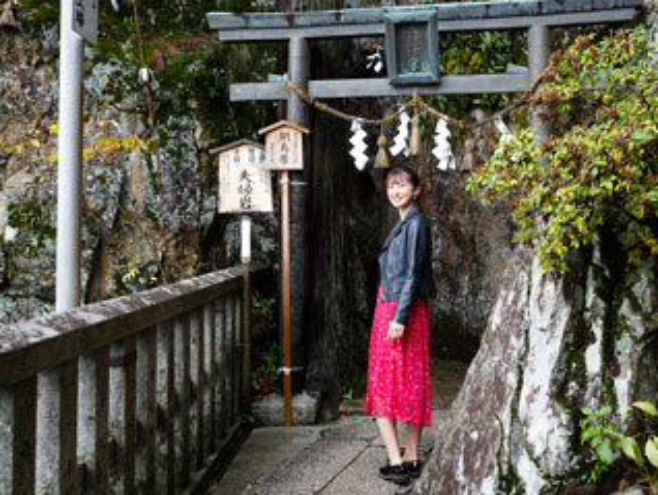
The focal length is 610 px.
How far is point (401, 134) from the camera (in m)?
5.500
